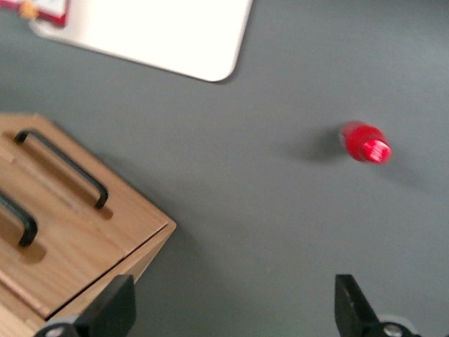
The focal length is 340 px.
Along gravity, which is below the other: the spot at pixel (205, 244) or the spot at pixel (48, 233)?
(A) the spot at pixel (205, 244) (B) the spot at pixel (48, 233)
(A) the spot at pixel (205, 244)
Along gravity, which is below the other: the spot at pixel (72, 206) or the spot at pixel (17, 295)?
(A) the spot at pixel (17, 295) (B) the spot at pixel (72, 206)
(B) the spot at pixel (72, 206)
